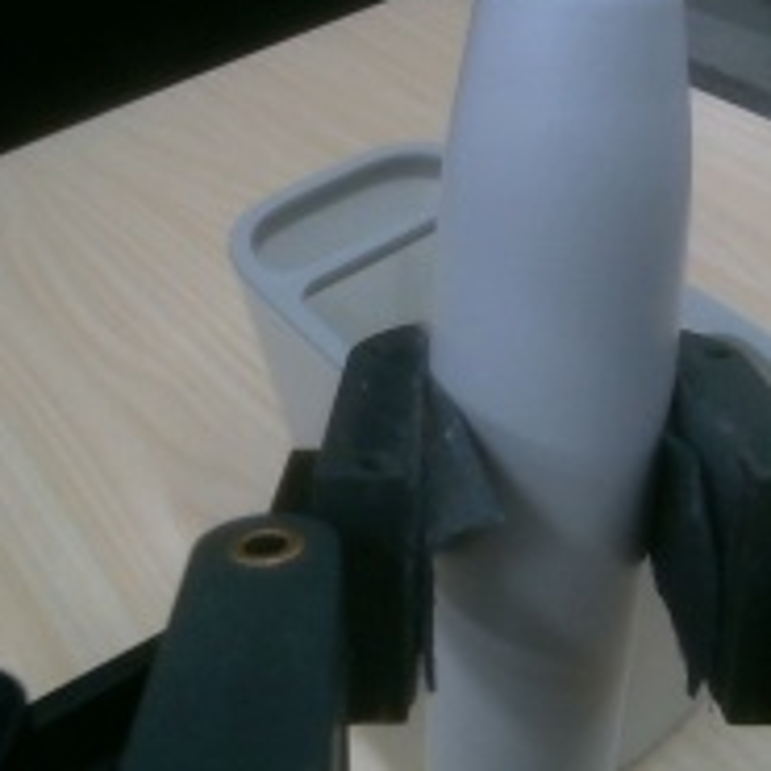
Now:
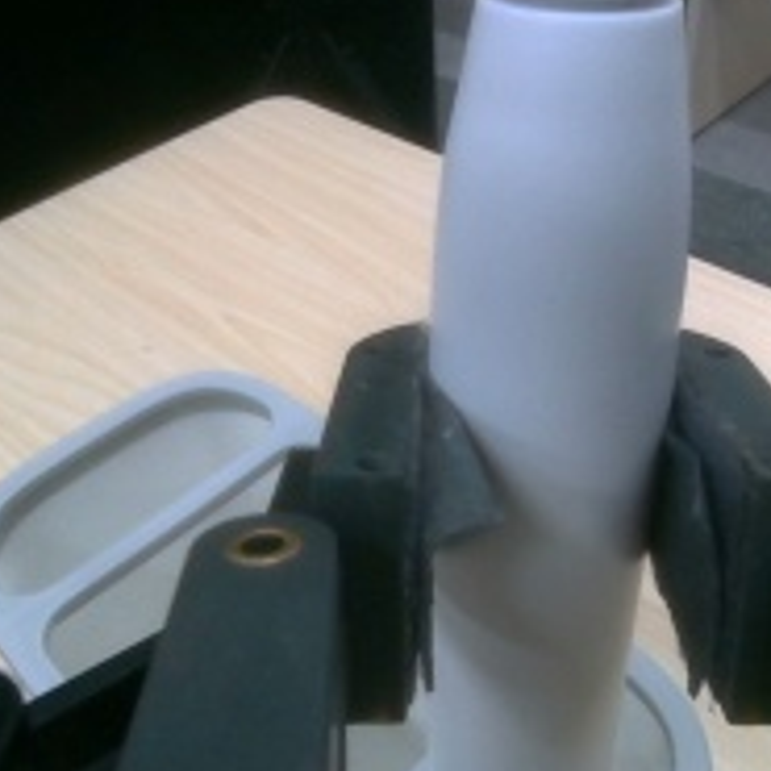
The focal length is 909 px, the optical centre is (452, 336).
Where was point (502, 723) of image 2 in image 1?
moved
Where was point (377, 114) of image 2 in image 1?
hidden
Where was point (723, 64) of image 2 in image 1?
out of view
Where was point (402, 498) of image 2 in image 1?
on the gripper
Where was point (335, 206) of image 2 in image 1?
hidden
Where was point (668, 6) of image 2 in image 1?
moved
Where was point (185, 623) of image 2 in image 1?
on the gripper
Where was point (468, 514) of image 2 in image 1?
on the gripper
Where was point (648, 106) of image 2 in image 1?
moved
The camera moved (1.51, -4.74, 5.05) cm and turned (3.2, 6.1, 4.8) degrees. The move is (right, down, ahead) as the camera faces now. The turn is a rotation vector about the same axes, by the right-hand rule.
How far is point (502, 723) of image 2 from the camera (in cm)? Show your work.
Same point in image 1: it moved, so can't triangulate
Estimated depth ≈ 10.0 cm
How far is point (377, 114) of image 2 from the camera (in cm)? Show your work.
Same point in image 1: hidden, so can't triangulate
Estimated depth ≈ 134.8 cm
